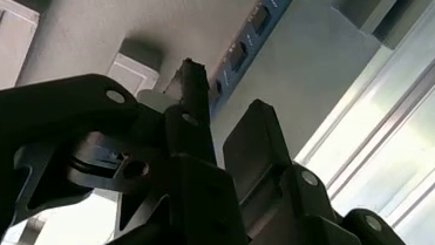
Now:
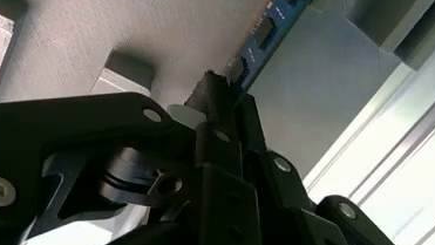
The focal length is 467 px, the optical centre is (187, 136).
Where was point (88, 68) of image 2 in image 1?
[104, 54]
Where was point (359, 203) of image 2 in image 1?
[349, 176]
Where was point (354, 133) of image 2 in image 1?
[343, 110]
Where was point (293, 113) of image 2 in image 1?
[287, 92]
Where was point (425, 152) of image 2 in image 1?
[407, 128]
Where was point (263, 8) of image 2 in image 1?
out of view
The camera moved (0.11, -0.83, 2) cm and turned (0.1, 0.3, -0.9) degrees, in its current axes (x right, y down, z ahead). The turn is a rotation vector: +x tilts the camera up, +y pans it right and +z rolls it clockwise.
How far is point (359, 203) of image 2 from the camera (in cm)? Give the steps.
Match in image 1: (349, 176)
Lens distortion: small
With the camera's turn undone = (349, 176) rotated by (-0.1, -0.3, 0.9) degrees = (346, 179)
Disparity in y = 179 - 203 = -24 px
Pixels from centre = 179 - 136 = 43 px
Depth = (focal length · move down - pixels from centre · move ahead) / disparity = (467 · (-0.83) - 43 · 2) / (-24) = (-387.61 - 86) / (-24) = -473.61 / (-24) = 19.7 cm
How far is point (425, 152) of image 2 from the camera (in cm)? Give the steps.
Match in image 1: (407, 128)
Lens distortion: small
With the camera's turn undone = (407, 128) rotated by (-0.1, -0.3, 0.9) degrees = (404, 132)
Disparity in x = 404 - 425 = -21 px
Pixels from centre = 404 - 187 = 217 px
Depth = (focal length · move right - pixels from centre · move ahead) / disparity = (467 · 0.11 - 217 · 2) / (-21) = (51.37 - 434) / (-21) = -382.63 / (-21) = 18.2 cm
